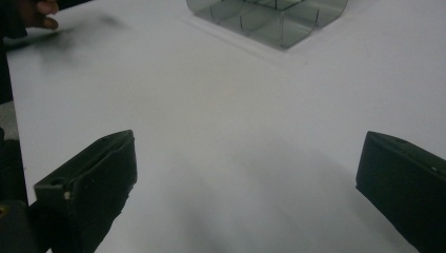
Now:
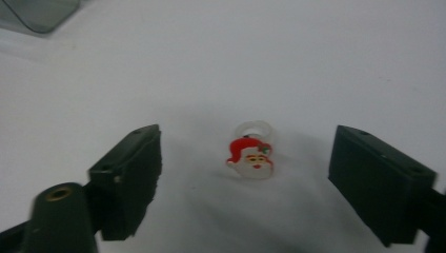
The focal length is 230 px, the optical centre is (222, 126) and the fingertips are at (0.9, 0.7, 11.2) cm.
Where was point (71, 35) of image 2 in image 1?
[304, 53]
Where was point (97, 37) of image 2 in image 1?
[325, 60]
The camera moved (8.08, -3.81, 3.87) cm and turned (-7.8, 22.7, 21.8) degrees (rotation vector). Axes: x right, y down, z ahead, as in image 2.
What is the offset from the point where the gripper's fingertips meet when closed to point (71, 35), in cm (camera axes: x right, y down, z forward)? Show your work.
Match in image 1: (304, 53)
Lens distortion: small
Corrected for the turn = (304, 53) rotated by (7.8, -22.7, -21.8) degrees = (174, 11)
Shift in x = 174 - 71 = 103 px
Pixels from centre = 174 - 222 = -48 px
Depth = (focal length * move right - pixels from centre * move ahead) / shift = (230 * 8.08 - (-48) * 3.87) / 103 = (1858.4 - (-185.76)) / 103 = 2044.16 / 103 = 19.8 cm
Right of the camera: about -13.2 cm
Down from the camera: about -8.0 cm
From the fingertips = (right, down, depth) - fingertips = (-13.2, -8.0, 19.8) - (0.9, 0.7, 11.2) = (-14.1, -8.7, 8.6) cm
Would closing now pinch that exact spot? no
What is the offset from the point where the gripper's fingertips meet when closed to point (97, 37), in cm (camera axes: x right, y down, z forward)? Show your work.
Match in image 1: (325, 60)
Lens distortion: small
Corrected for the turn = (325, 60) rotated by (7.8, -22.7, -21.8) degrees = (196, 14)
Shift in x = 196 - 97 = 99 px
Pixels from centre = 196 - 222 = -26 px
Depth = (focal length * move right - pixels from centre * move ahead) / shift = (230 * 8.08 - (-26) * 3.87) / 99 = (1858.4 - (-100.62)) / 99 = 1959.02 / 99 = 19.8 cm
Right of the camera = (x - centre x) * depth / focal length = (97 - 222) * 19.8 / 230 = -10.8 cm
Down from the camera = (y - centre y) * depth / focal length = (37 - 126) * 19.8 / 230 = -7.7 cm
From the fingertips = (right, down, depth) - fingertips = (-10.8, -7.7, 19.8) - (0.9, 0.7, 11.2) = (-11.7, -8.4, 8.6) cm
Would closing now pinch that exact spot? no
